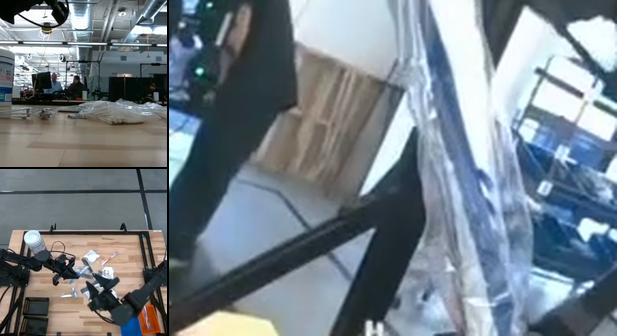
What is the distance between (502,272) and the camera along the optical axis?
95 mm

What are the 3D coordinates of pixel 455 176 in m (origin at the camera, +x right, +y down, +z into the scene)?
(0.009, 0.001, 0.097)

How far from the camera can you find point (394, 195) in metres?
0.629

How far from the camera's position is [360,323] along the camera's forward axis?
660 millimetres

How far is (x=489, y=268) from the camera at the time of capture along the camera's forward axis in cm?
9.5

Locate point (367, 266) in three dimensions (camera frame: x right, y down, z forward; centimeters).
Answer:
(-2.3, 9.4, 65.5)

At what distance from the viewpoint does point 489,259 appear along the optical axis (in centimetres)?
9.5

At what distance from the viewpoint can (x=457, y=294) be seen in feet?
0.311

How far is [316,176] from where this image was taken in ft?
16.980

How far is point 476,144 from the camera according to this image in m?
0.097

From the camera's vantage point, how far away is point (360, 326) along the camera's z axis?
2.166 ft
